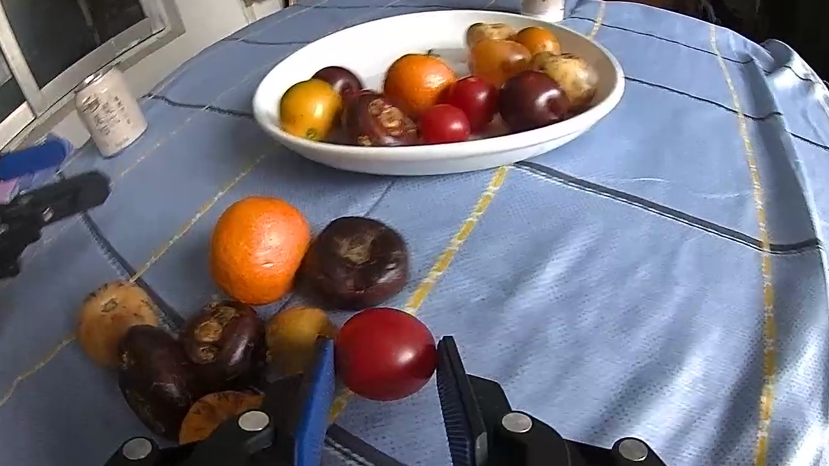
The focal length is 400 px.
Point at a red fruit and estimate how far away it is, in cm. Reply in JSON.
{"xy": [385, 353], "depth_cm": 11.9}
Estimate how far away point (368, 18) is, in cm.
48.1
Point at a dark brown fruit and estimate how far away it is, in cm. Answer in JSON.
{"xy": [359, 260], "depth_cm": 15.8}
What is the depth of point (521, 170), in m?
0.20
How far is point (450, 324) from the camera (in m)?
0.15
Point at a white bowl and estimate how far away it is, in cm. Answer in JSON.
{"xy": [385, 161], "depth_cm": 17.8}
